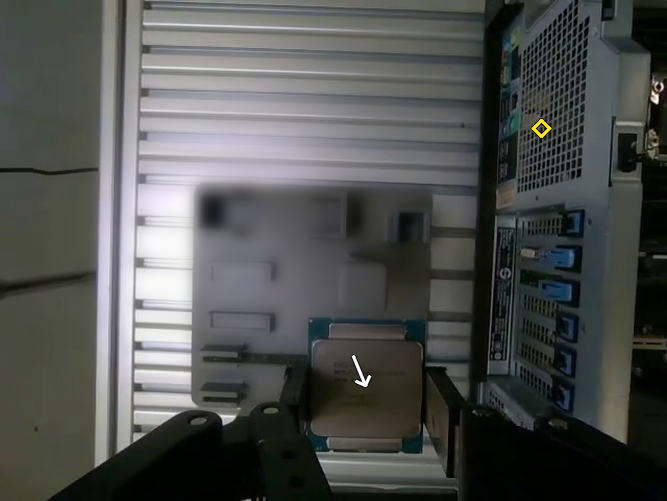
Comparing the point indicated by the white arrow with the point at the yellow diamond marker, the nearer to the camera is the point indicated by the white arrow.
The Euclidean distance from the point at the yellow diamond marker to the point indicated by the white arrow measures 23.2 cm.
